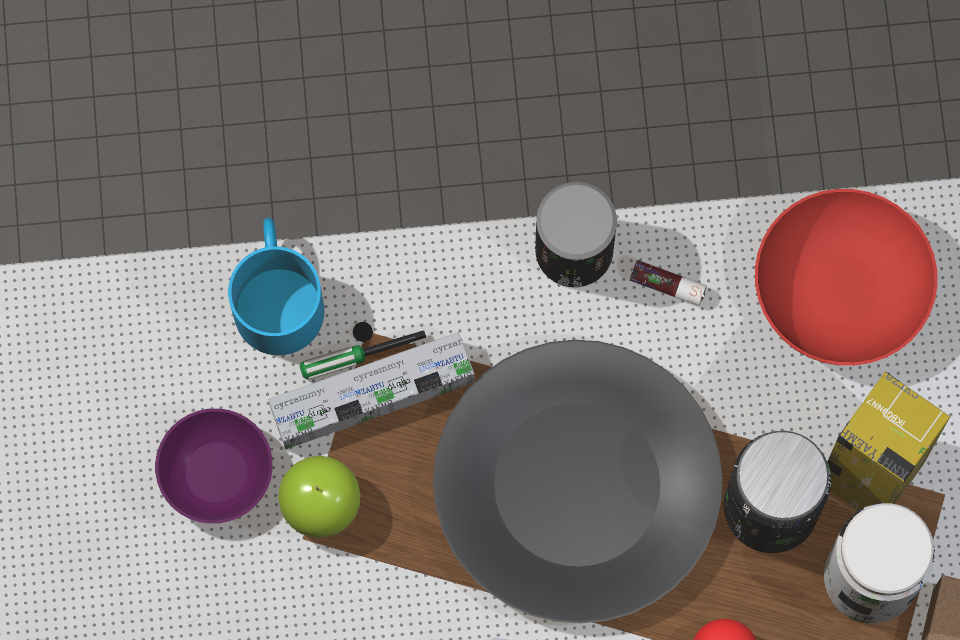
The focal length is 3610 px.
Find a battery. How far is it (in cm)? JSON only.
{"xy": [668, 283], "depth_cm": 339.7}
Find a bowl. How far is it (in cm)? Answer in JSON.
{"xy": [846, 277], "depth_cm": 341.4}
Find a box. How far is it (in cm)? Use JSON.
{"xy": [884, 444], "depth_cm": 316.9}
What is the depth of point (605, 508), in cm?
336.1
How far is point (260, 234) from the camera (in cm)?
428.4
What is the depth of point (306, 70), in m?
4.33
